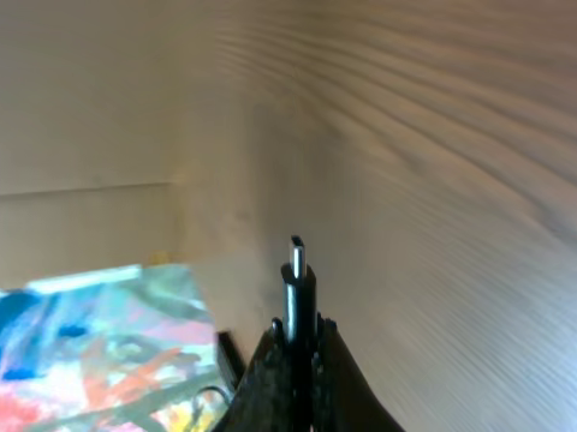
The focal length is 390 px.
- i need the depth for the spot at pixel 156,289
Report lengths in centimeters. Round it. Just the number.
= 101
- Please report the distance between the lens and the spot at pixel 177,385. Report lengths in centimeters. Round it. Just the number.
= 117
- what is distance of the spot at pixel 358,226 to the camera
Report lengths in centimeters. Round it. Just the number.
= 28
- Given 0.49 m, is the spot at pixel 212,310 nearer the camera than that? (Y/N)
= N
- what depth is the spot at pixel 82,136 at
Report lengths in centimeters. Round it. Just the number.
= 77
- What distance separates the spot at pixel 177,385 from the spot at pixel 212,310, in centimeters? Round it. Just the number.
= 58
